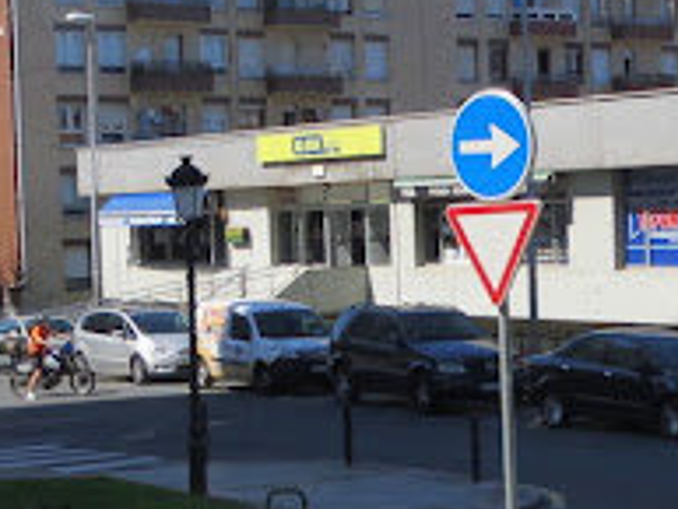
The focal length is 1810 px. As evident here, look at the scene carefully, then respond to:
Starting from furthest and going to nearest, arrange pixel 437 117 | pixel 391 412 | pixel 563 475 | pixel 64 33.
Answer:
pixel 64 33 → pixel 437 117 → pixel 391 412 → pixel 563 475

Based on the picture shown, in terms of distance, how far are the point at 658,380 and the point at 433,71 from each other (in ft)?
164

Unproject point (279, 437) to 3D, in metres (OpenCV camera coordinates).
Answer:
(-0.89, 2.78, 27.89)

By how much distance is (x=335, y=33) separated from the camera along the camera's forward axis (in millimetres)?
73153

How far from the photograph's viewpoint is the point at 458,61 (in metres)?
76.3

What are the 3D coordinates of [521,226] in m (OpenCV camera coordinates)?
(1.00, -0.15, 9.88)

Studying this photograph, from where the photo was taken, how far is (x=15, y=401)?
1496 inches

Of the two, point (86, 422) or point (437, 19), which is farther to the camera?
point (437, 19)

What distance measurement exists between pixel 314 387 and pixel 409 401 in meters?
5.01

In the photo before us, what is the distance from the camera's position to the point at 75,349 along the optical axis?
40.4m

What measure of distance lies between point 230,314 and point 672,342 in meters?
13.3

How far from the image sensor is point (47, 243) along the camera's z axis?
6841cm

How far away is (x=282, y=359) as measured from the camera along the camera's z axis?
3637 centimetres

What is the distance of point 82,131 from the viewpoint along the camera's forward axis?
2698 inches

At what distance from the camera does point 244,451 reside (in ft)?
85.4

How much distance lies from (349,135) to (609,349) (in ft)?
66.9

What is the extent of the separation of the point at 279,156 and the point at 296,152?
36.6 inches

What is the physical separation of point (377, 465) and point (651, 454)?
383cm

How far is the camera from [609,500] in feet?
64.6

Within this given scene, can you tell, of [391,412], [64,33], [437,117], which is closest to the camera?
[391,412]

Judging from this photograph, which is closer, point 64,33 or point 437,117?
point 437,117

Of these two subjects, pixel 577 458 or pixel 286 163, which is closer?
pixel 577 458

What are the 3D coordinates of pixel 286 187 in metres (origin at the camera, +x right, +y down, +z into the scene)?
(-1.45, -1.88, 51.43)
